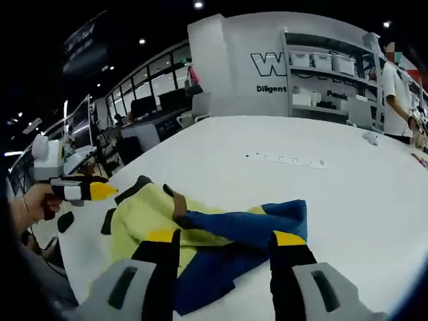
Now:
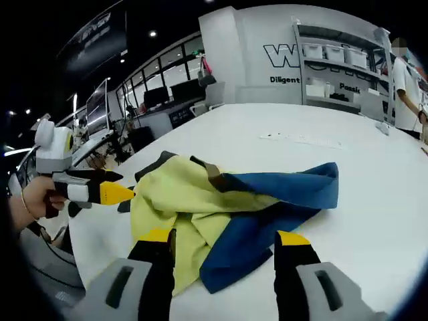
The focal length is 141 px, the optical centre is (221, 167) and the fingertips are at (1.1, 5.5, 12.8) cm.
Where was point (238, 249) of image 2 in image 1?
[203, 279]
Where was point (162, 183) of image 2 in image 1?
[137, 211]
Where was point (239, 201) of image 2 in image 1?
[204, 237]
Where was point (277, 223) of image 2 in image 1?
[240, 259]
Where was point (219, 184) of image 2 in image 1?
[181, 223]
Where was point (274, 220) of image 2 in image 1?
[235, 257]
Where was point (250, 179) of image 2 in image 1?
[211, 220]
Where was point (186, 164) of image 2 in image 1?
[158, 193]
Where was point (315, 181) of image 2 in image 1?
[278, 224]
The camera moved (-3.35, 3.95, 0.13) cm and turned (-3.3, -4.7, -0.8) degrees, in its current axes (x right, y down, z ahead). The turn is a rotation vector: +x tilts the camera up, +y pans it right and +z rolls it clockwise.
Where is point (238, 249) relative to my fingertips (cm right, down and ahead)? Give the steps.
Same point in image 1: (203, 279)
Lens distortion: too large to triangulate
Depth ≈ 13.2 cm
Right of the camera ≈ 1.7 cm
Down from the camera ≈ 8.7 cm
Offset = (right, down, depth) - fingertips = (1.7, 8.7, 13.2) - (1.1, 5.5, 12.8) = (0.6, 3.2, 0.4) cm
Would closing now pinch that exact spot? no
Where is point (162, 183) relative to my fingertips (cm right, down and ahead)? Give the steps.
Same point in image 1: (137, 211)
Lens distortion: too large to triangulate
Depth ≈ 24.1 cm
Right of the camera ≈ -10.9 cm
Down from the camera ≈ 2.9 cm
Offset = (right, down, depth) - fingertips = (-10.9, 2.9, 24.1) - (1.1, 5.5, 12.8) = (-12.0, -2.6, 11.3) cm
Would closing now pinch that exact spot? no
